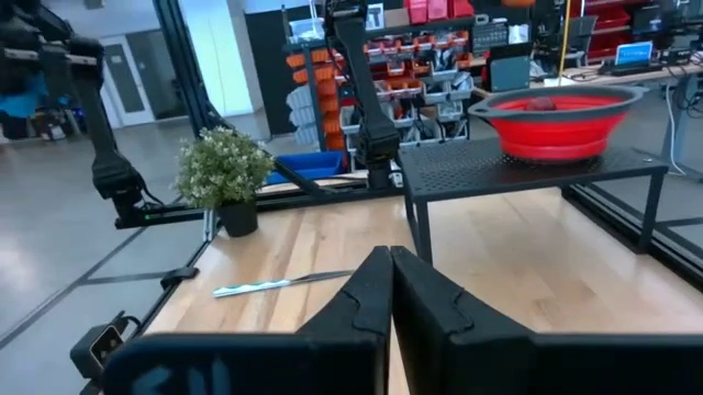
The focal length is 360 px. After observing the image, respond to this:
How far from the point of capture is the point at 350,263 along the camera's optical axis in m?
0.583

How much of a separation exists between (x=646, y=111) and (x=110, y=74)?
6.319 metres

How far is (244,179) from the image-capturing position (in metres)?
0.647

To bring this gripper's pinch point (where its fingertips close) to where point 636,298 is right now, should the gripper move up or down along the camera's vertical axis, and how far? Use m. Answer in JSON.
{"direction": "down", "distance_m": 0.103}

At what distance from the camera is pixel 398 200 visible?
78.8 centimetres

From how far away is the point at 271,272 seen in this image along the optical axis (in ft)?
1.938

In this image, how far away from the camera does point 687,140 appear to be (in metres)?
2.853

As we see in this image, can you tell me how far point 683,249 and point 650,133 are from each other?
3268 millimetres

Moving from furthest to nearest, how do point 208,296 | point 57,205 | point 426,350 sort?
point 57,205, point 208,296, point 426,350

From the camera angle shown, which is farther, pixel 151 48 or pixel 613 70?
pixel 151 48

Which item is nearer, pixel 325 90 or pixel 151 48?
pixel 325 90

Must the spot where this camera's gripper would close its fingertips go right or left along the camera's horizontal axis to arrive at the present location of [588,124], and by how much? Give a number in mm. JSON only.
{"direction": "right", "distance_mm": 282}

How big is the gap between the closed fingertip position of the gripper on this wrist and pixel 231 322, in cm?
44.8

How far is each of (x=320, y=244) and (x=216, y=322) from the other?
0.743 feet

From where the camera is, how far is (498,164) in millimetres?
522

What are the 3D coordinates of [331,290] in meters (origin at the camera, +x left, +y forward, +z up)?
(0.031, 0.526, -0.135)

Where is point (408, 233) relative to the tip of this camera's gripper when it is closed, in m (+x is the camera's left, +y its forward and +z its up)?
(-0.091, 0.537, -0.044)

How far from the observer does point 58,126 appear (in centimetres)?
520.2

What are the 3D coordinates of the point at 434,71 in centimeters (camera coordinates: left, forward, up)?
(-51.3, 220.9, 79.6)

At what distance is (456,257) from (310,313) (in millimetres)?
242

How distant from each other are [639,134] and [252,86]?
4.424 metres

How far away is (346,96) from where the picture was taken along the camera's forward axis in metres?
2.654

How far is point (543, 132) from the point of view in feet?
1.494

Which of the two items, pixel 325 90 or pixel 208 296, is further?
pixel 325 90

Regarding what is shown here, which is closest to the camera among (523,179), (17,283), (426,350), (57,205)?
(426,350)

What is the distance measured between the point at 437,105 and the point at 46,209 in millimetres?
4165

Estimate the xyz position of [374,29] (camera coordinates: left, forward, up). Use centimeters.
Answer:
(-13.3, 217.7, 104.9)
